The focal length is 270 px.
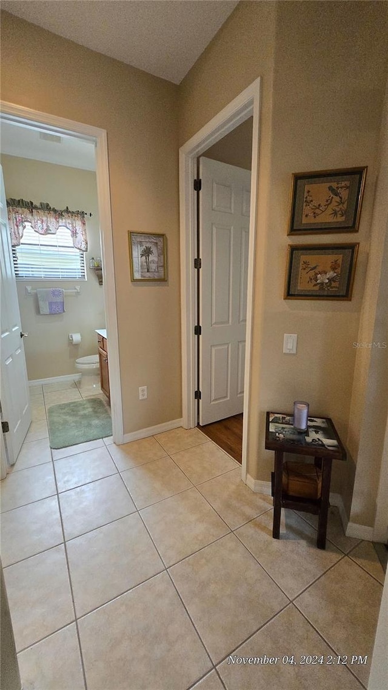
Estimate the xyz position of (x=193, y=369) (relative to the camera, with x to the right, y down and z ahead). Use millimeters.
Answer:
(-8, 227, 2480)

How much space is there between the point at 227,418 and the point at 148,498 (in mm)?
1238

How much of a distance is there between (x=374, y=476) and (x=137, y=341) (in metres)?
1.81

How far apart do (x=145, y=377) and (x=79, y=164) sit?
3.00 meters

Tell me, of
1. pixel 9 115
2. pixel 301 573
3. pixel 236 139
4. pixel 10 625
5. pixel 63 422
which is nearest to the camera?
pixel 10 625

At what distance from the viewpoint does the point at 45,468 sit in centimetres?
203

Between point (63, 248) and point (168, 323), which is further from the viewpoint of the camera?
point (63, 248)

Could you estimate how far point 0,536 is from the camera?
58.2 inches

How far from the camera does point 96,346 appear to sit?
4059 mm

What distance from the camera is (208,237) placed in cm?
230

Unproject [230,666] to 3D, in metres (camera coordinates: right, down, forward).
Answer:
(0.13, 1.16, 0.97)

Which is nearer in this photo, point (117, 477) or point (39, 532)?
point (39, 532)

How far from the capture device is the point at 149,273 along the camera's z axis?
221 cm

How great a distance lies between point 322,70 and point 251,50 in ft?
1.46

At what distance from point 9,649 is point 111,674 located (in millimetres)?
391

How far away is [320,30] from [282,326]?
4.61 feet

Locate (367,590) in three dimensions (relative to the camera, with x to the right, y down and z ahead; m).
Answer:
(0.77, 1.10, 1.20)

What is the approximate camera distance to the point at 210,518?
1.57 metres

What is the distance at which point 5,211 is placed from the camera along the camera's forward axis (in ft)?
7.20

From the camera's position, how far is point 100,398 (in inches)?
129

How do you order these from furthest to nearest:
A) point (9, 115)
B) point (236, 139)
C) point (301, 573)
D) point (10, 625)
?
point (236, 139) → point (9, 115) → point (301, 573) → point (10, 625)

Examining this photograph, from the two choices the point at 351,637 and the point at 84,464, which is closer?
the point at 351,637

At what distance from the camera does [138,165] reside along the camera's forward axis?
80.5 inches
